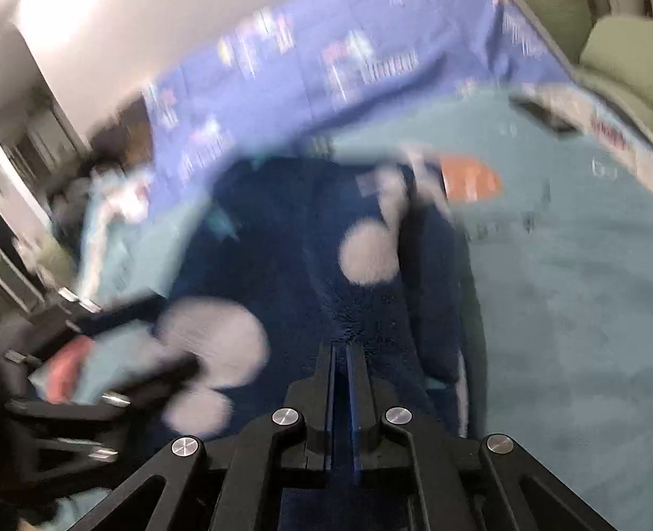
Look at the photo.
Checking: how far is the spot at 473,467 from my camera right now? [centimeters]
approx. 6.0 centimeters
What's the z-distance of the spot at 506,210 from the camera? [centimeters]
approx. 26.4 centimeters
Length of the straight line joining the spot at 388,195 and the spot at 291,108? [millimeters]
approx. 809 millimeters
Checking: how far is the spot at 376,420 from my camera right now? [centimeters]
approx. 7.6 centimeters
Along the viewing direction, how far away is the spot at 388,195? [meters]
approx. 0.161 meters
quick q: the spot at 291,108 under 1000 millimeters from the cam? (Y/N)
Y
